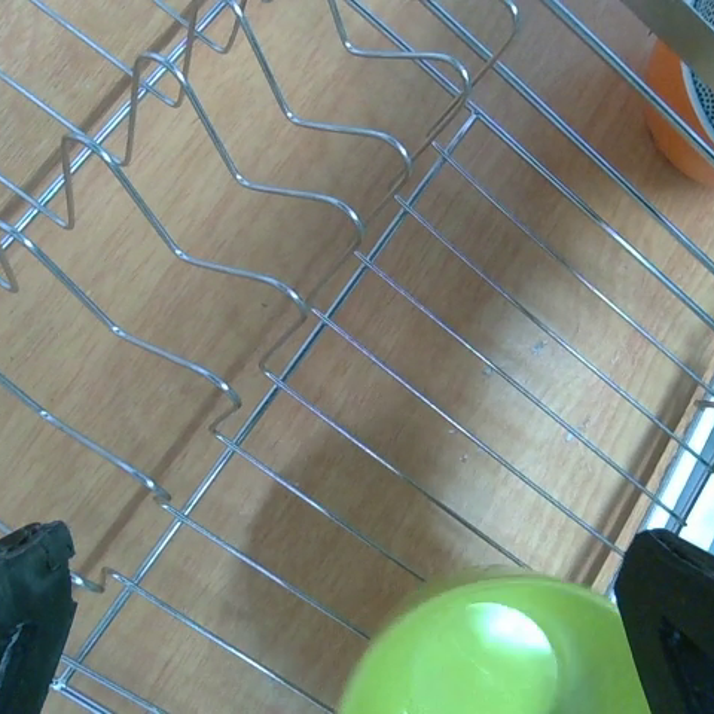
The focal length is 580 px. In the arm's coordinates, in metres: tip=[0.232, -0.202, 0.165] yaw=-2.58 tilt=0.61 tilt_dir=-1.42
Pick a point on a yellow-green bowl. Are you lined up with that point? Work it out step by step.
Yellow-green bowl: pixel (506, 643)
Where the gripper would land if it went straight down: (250, 468)
Gap right in the picture ≈ 0.101 m
Gap up in the picture ≈ -0.068 m
Picture right, in the arm's axes = (cos(yaw), sin(yaw)) = (cos(-2.58), sin(-2.58)) = (-0.846, -0.533)
Picture up, in the arm's axes = (-sin(yaw), cos(yaw)) = (0.533, -0.846)
Move = gap right · picture right + gap up · picture up = 0.101 · (-0.846, -0.533) + (-0.068) · (0.533, -0.846) = (-0.122, 0.004) m
New position = tip + move = (0.232, -0.202) + (-0.122, 0.004) = (0.110, -0.198) m
Distance to move = √((-0.122)² + 0.004²) = 0.122 m
Lined up (within 0.02 m)? 0.122 ≥ 0.02, so no
